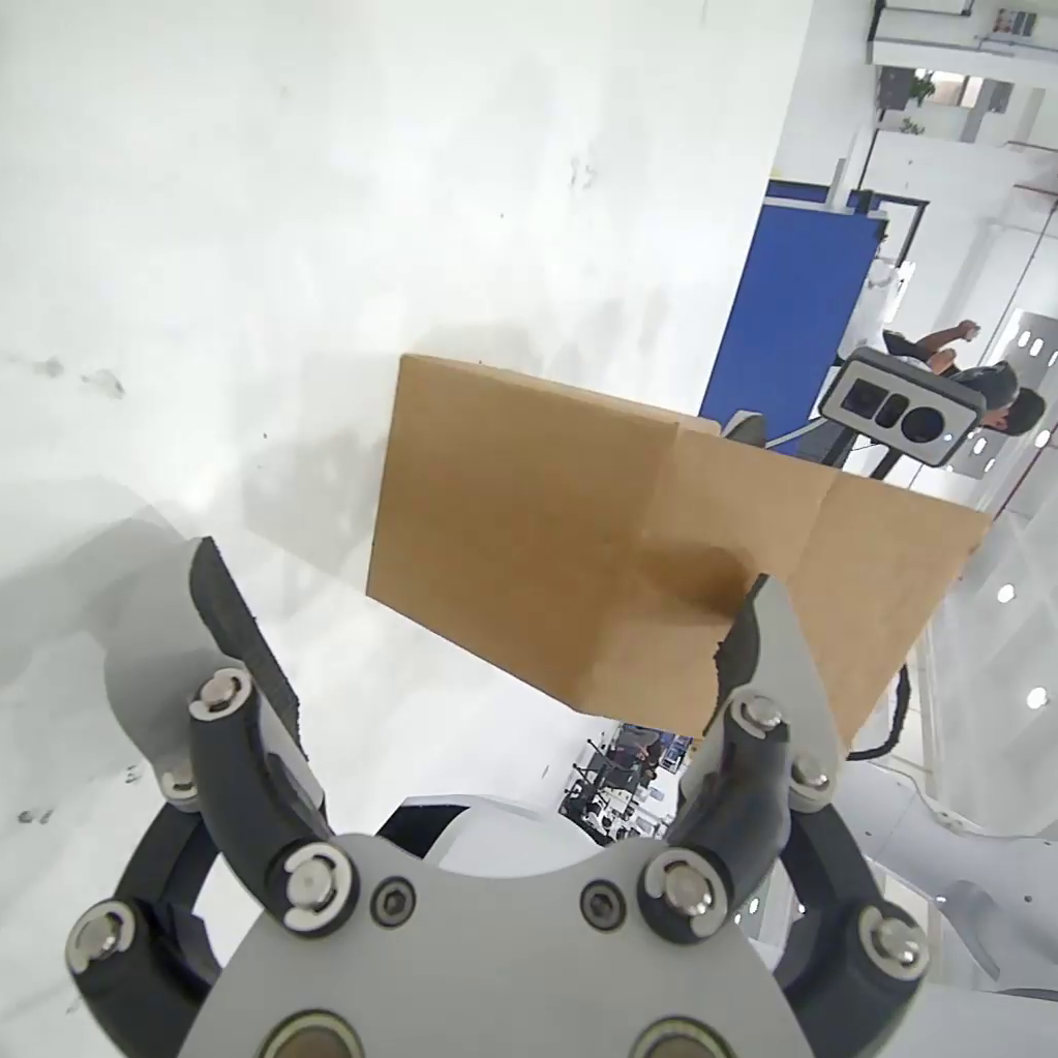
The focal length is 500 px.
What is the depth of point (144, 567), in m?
0.100
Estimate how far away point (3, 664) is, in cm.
8.3
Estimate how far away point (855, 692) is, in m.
0.133
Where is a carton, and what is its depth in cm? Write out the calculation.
Position in the image: (514, 519)
Opposite edges: (380, 501), (919, 634)
Apparent size = √((919 - 380)² + (634 - 501)²) = 555 px
Actual size ≈ 15.7 cm
Depth = focal length · actual size / apparent size = 500 · 15.7 / 555 = 14.1 cm
